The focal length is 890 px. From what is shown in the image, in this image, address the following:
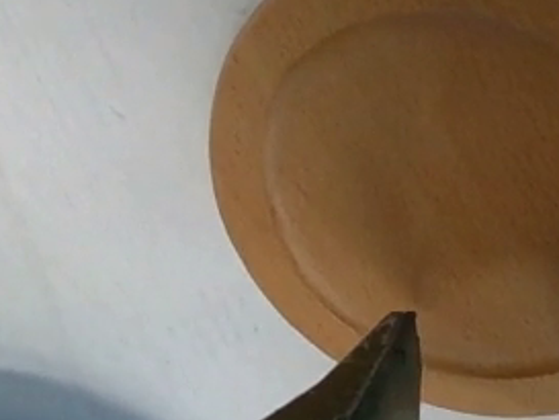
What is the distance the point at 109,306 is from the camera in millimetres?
205

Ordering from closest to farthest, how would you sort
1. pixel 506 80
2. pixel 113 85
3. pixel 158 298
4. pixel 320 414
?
pixel 320 414 → pixel 506 80 → pixel 113 85 → pixel 158 298

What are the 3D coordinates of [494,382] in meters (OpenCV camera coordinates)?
(0.039, 0.032, 0.159)

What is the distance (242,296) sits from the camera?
18.5 cm

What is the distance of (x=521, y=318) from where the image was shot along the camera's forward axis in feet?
0.489

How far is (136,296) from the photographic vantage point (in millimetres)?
198

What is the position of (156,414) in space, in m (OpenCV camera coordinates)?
(-0.027, 0.048, 0.220)

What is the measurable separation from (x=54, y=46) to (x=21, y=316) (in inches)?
2.94

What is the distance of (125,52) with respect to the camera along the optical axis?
0.164 metres

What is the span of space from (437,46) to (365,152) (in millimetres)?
24

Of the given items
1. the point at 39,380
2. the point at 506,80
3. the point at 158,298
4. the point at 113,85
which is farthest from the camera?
the point at 39,380

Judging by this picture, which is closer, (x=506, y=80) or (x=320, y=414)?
(x=320, y=414)

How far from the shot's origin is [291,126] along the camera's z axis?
15.1 cm

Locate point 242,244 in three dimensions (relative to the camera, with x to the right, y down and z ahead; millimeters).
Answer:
(-6, 6, 170)

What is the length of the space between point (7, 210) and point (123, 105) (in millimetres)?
45

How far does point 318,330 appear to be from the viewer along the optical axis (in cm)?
17.3

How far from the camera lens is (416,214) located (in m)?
0.148

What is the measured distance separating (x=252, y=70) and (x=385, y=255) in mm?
38

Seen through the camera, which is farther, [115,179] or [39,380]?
[39,380]

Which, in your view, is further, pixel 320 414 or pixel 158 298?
pixel 158 298

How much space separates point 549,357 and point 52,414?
0.136 metres

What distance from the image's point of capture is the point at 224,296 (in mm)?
187

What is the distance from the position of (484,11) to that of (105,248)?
10.1 centimetres
